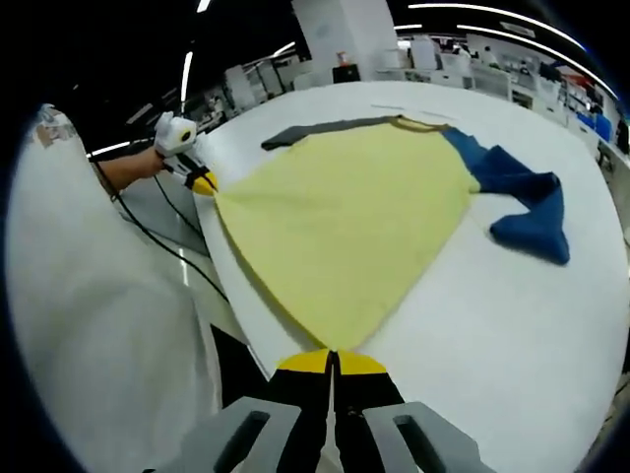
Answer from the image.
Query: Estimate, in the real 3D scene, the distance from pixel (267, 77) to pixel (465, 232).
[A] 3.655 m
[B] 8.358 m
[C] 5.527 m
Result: [C]
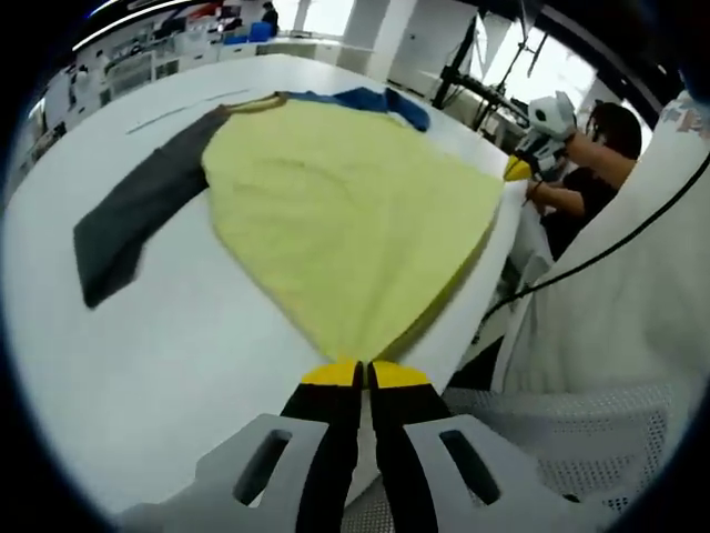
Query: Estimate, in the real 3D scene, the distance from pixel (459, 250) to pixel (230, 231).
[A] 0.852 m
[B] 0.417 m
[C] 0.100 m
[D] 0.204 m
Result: [D]
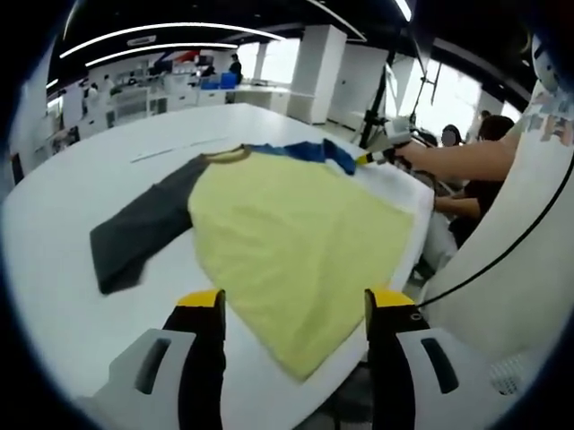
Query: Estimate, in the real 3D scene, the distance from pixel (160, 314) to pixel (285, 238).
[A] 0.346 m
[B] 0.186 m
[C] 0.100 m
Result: [B]
